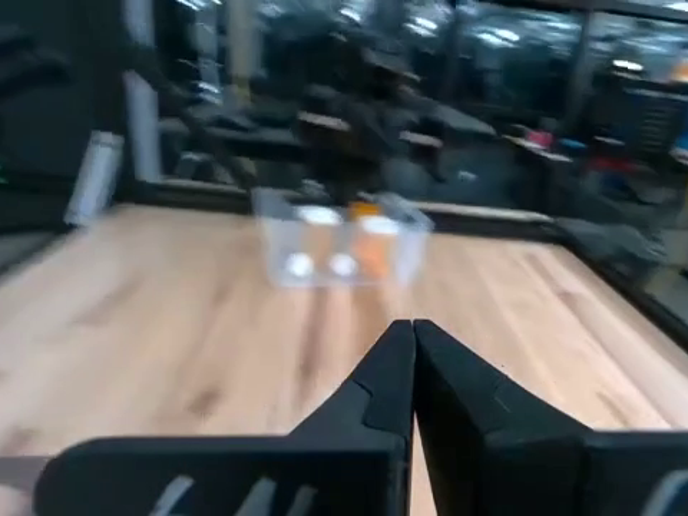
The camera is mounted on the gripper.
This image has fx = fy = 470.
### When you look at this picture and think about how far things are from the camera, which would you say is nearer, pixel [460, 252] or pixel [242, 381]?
pixel [242, 381]

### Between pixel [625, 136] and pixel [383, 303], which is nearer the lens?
pixel [383, 303]

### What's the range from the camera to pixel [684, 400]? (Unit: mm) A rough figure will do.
398

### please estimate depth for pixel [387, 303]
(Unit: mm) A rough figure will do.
522

